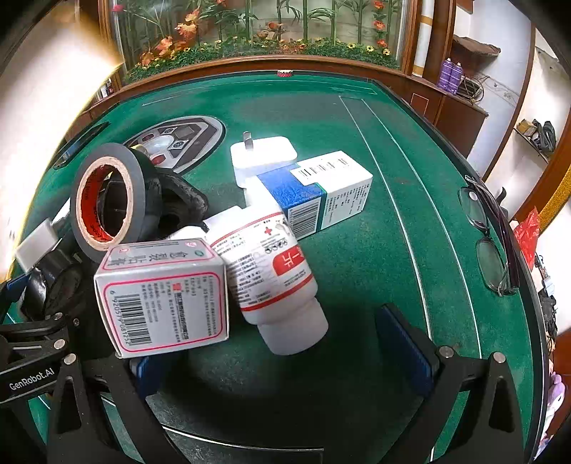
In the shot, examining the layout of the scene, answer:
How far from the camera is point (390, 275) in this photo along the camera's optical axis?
130 millimetres

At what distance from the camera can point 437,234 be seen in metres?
0.15

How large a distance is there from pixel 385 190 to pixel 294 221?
104 mm

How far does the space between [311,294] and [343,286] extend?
42 mm

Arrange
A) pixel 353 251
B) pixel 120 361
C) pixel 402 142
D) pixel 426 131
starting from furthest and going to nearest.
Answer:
1. pixel 426 131
2. pixel 402 142
3. pixel 353 251
4. pixel 120 361

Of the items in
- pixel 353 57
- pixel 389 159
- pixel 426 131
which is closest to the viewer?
pixel 389 159

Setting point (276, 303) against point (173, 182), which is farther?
point (173, 182)

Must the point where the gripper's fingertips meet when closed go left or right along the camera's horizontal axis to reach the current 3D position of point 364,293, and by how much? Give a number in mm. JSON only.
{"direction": "right", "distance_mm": 48}

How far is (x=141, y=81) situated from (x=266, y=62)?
0.79m

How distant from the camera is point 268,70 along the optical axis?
0.46 metres

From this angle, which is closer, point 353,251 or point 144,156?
point 144,156

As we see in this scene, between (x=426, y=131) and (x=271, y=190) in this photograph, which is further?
(x=426, y=131)

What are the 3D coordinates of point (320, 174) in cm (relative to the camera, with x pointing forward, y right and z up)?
(13.5, 2.3, 4.1)

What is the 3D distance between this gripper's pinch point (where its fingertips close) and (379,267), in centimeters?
6.4

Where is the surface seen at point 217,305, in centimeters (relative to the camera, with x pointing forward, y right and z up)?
(7.4, -2.4, -2.4)

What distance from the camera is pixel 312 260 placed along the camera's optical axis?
0.14m

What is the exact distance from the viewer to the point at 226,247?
84 mm

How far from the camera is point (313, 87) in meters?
0.38

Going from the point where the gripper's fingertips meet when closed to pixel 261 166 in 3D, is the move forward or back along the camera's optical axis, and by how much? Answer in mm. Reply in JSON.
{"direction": "forward", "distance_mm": 29}

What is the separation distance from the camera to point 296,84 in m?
0.39

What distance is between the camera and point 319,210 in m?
0.13

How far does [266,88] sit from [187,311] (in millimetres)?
446

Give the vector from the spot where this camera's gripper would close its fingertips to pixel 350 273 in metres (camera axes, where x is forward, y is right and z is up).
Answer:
(0.003, 0.041, 0.015)

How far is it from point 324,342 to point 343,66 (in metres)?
1.30

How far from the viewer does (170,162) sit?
0.21 meters

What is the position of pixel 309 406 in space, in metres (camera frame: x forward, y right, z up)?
(0.086, 0.013, -0.084)

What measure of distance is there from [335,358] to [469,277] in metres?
0.13
